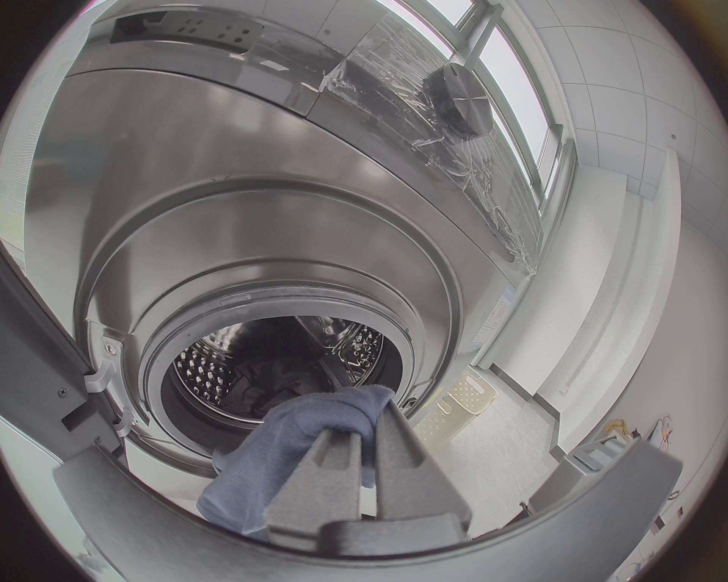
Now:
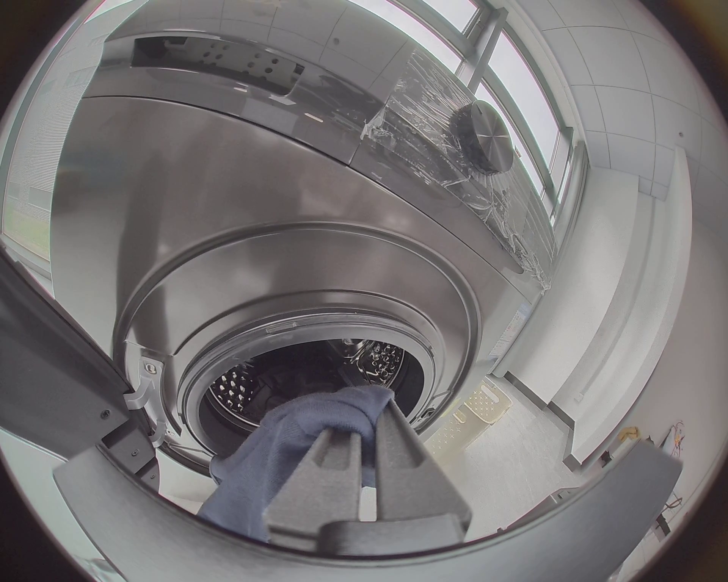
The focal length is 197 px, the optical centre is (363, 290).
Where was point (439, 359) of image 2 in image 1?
[418, 345]
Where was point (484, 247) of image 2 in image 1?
[464, 220]
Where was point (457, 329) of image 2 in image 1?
[437, 313]
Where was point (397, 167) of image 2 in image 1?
[361, 121]
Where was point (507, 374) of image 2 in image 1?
[493, 366]
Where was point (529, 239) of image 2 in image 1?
[513, 217]
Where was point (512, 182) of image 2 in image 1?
[494, 153]
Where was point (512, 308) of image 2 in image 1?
[496, 292]
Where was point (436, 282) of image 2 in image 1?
[411, 256]
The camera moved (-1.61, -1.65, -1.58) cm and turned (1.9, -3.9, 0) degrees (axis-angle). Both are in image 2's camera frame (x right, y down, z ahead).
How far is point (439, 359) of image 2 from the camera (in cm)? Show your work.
Match in image 1: (418, 345)
Lens distortion: small
Without the rotation = (418, 345) rotated by (-1.9, 3.9, 0) degrees = (433, 353)
Shift in x = 433 − 439 = -6 px, too small to triangulate
Depth by eye ≈ 24.2 cm
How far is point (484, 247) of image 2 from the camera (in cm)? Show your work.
Match in image 1: (464, 220)
Lens distortion: too large to triangulate
Depth by eye ≈ 17.1 cm
